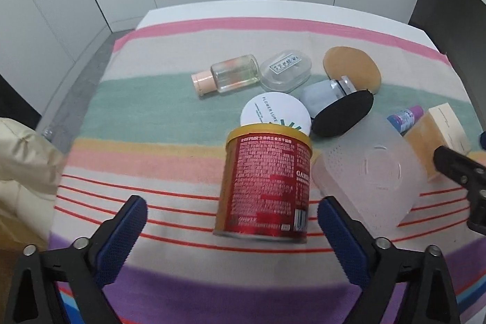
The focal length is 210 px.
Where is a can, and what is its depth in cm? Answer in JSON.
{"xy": [265, 189], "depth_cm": 10.2}
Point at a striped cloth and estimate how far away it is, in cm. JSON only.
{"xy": [190, 291], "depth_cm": 12.1}
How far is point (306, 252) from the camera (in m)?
0.13
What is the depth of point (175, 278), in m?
0.13
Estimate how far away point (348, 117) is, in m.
0.14
